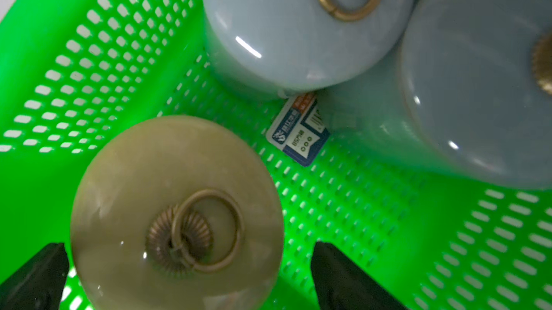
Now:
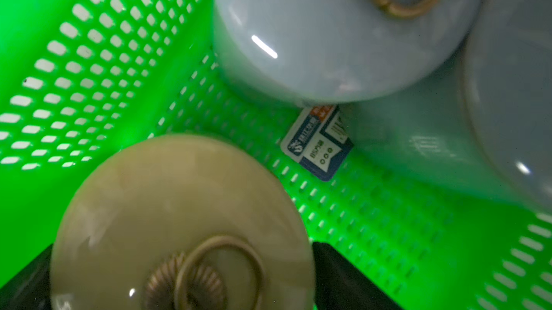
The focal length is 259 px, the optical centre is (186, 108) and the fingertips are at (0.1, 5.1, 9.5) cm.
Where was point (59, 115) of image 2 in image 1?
[72, 105]
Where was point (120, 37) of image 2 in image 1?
[124, 38]
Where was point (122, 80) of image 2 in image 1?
[125, 76]
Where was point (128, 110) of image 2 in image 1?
[129, 103]
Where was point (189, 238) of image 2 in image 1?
[183, 192]
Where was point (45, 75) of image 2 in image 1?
[63, 69]
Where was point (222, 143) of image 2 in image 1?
[210, 122]
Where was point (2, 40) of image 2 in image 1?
[32, 38]
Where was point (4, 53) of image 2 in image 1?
[32, 49]
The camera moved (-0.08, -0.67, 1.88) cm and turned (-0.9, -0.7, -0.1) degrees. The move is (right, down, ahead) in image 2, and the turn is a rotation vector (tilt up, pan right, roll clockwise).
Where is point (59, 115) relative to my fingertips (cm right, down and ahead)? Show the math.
Same point in image 1: (72, 105)
Lens distortion: small
Corrected for the turn = (72, 105) rotated by (0.9, 0.7, 0.1) degrees = (76, 101)
Disparity in x = 76 − 59 = 17 px
Pixels from centre = 76 − 186 = -110 px
Depth = (focal length × move right − pixels from centre × move ahead) ÷ disparity = (259 × (-0.08) − (-110) × 1.88) ÷ 17 = (-20.72 − (-206.8)) ÷ 17 = 186.08 ÷ 17 = 10.9 cm
Right of the camera = (x − centre x) × depth ÷ focal length = (59 − 186) × 10.9 ÷ 259 = -5.3 cm
Down from the camera = (y − centre y) × depth ÷ focal length = (115 − 108) × 10.9 ÷ 259 = 0.3 cm
Offset = (right, down, depth) − fingertips = (-5.3, 0.3, 10.9) − (0.1, 5.1, 9.5) = (-5.4, -4.8, 1.4) cm
Between the fingers? no
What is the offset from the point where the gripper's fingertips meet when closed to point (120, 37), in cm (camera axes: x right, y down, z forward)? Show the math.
Same point in image 1: (124, 38)
Lens distortion: small
Corrected for the turn = (124, 38) rotated by (0.9, 0.7, 0.1) degrees = (127, 34)
Disparity in x = 127 − 120 = 7 px, too small to triangulate
Estimated depth ≈ 11.5 cm
Right of the camera ≈ -3.0 cm
Down from the camera ≈ -3.0 cm
Offset = (right, down, depth) − fingertips = (-3.0, -3.0, 11.5) − (0.1, 5.1, 9.5) = (-3.1, -8.1, 2.0) cm
Between the fingers? no
